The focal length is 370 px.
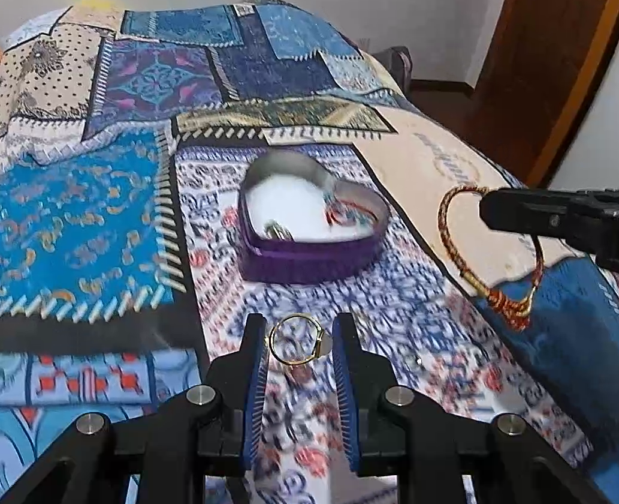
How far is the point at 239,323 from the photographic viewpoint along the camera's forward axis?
19.9 centimetres

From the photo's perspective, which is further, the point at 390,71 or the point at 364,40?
the point at 364,40

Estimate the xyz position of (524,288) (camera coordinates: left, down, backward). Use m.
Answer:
(-0.158, 0.028, -0.238)

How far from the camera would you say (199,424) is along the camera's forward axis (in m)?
0.072

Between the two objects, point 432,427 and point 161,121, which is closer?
point 432,427

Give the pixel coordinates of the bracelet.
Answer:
[457, 261]

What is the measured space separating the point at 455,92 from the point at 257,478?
2349 millimetres

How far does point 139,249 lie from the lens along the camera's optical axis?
0.216m

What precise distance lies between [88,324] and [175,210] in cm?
9.8

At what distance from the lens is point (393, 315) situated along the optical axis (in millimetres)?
208

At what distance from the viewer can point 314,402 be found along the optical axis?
0.168 metres

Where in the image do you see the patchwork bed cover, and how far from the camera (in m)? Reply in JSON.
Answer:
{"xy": [110, 218], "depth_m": 0.244}

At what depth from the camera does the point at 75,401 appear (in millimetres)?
137

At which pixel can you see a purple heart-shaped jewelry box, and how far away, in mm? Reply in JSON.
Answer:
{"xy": [311, 254], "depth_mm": 200}

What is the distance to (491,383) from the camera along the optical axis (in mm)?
176

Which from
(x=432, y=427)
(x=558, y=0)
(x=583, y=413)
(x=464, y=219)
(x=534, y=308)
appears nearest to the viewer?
(x=432, y=427)

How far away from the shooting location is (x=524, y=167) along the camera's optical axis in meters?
1.631

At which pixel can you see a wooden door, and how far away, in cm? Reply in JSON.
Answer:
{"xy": [565, 2], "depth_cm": 113.8}

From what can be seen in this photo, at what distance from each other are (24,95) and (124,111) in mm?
169

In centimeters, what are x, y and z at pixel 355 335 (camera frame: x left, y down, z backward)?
(-1.4, 2.5, -10.8)

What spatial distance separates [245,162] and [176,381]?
0.610 feet

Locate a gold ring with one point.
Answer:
(296, 339)
